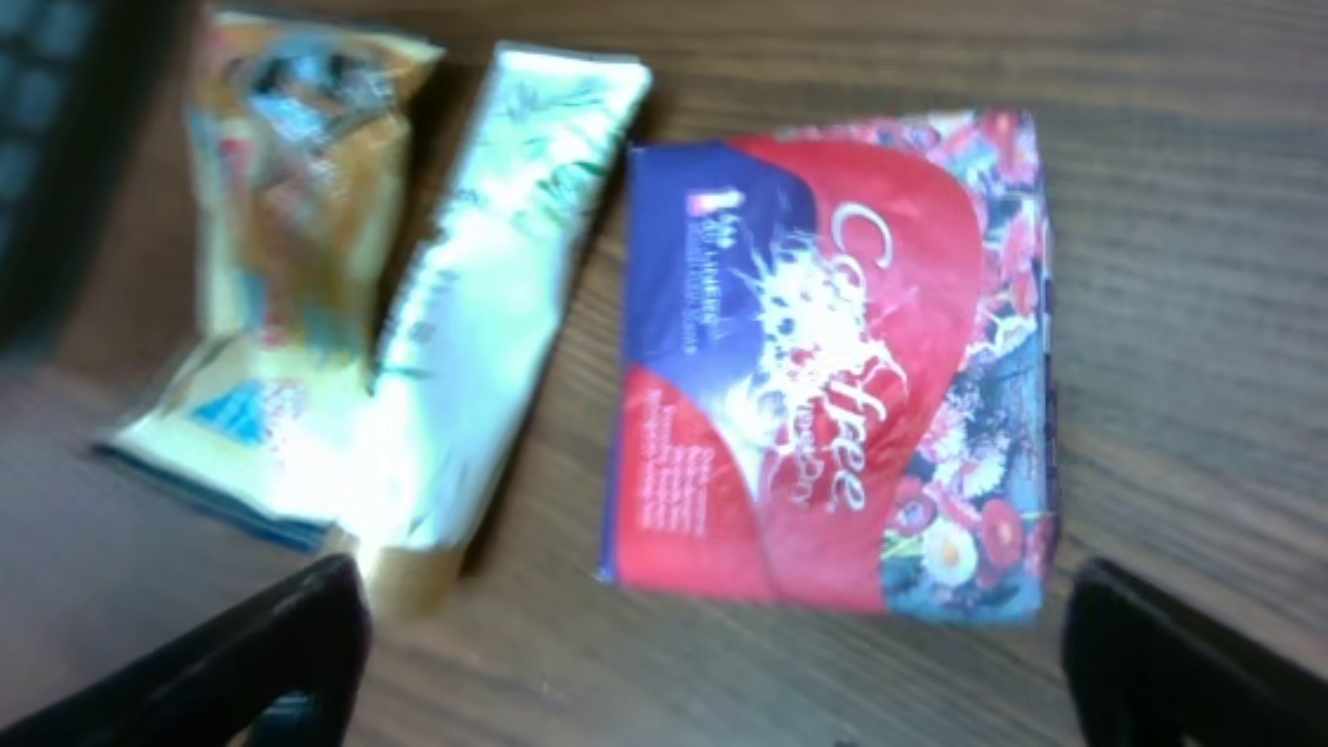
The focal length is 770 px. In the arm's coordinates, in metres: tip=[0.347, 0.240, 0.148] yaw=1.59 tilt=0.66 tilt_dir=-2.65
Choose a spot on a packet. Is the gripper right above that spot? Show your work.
Packet: at (830, 479)
Going straight down, the gripper lands at: (849, 516)
Error right in the image: about -0.005 m
Error up in the image: about 0.009 m
Image right, in the arm's axes = (cos(yaw), sin(yaw)) = (cos(1.59), sin(1.59)) = (-0.019, 1.000)
Image up, in the arm's axes = (-sin(yaw), cos(yaw)) = (-1.000, -0.019)
Move = error right * image right + error up * image up = -0.005 * (-0.019, 1.000) + 0.009 * (-1.000, -0.019) = (-0.009, -0.005) m
New position = tip + move = (0.347, 0.240) + (-0.009, -0.005) = (0.338, 0.235) m
Distance to move = sqrt((-0.009)^2 + (-0.005)^2) = 0.010 m
Lined up (within 0.02 m)? 0.010 < 0.02, so yes
